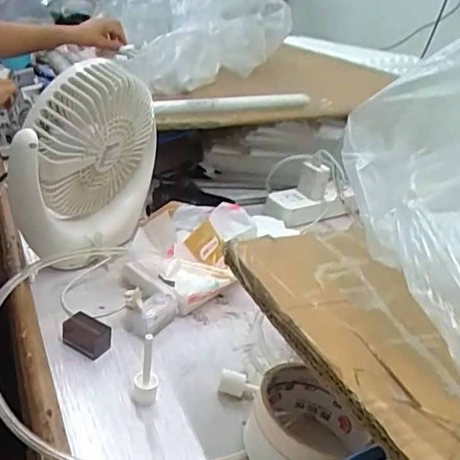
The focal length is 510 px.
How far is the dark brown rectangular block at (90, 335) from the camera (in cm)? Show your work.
Edge pixels: (64, 321), (109, 348)
Actual size ≈ 4.8 cm
Size in the image = √((109 − 64)² + (348 − 321)²) = 52 px
Distance = focal length × actual size / size in the image = 510 × 4.8 / 52 = 47.1 cm
